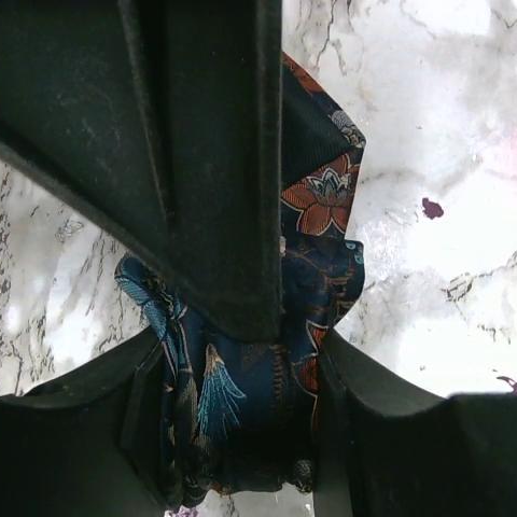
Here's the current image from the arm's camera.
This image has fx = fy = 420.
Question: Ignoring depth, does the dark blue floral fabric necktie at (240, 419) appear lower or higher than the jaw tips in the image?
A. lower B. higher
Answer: A. lower

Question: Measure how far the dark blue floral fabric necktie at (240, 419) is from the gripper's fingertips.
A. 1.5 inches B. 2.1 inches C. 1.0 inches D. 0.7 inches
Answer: B. 2.1 inches

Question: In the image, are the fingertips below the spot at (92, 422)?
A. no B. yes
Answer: A. no

